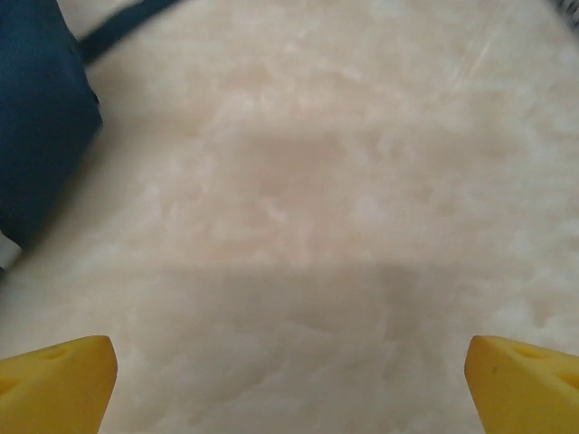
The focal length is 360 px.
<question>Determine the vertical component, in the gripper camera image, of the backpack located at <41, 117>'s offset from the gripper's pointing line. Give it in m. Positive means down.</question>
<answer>-0.047</answer>
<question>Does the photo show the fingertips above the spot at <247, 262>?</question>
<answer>no</answer>
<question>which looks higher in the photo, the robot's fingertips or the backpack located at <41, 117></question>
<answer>the backpack located at <41, 117></answer>
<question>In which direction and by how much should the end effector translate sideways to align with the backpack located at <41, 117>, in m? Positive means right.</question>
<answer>-0.105</answer>
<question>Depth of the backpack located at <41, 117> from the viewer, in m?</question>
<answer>0.149</answer>
